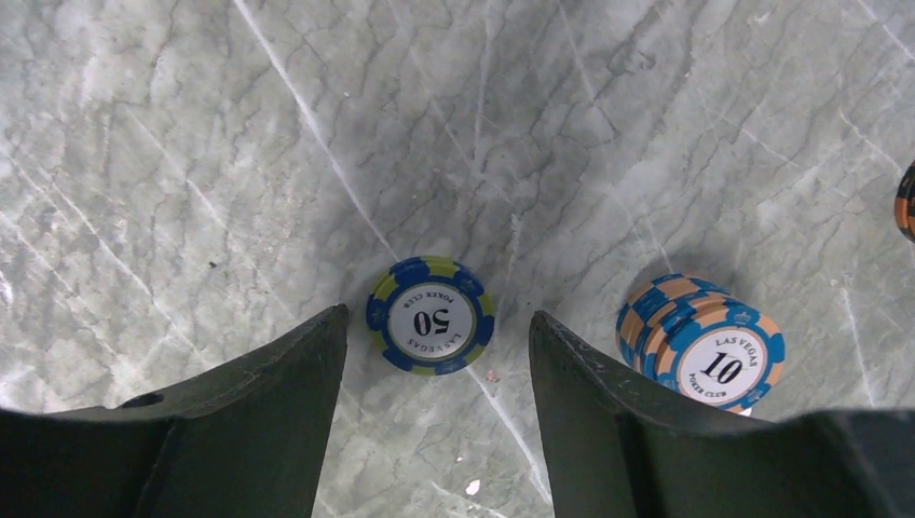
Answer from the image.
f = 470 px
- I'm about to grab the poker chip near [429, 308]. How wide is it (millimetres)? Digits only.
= 39
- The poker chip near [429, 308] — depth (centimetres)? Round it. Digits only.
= 15
